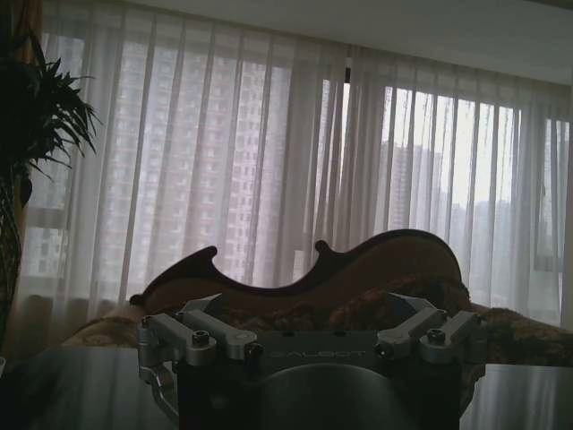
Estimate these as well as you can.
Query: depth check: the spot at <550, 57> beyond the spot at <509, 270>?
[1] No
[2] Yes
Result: [1]
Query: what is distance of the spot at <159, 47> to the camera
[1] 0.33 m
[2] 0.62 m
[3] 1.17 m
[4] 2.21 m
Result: [4]
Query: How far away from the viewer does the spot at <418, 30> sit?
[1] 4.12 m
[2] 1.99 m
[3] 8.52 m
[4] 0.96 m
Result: [2]
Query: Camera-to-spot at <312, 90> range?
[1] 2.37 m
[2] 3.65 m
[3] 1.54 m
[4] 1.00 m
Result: [1]
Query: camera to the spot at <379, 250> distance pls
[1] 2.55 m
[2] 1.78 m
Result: [2]
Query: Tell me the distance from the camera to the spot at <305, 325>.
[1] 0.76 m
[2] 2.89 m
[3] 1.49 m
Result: [3]
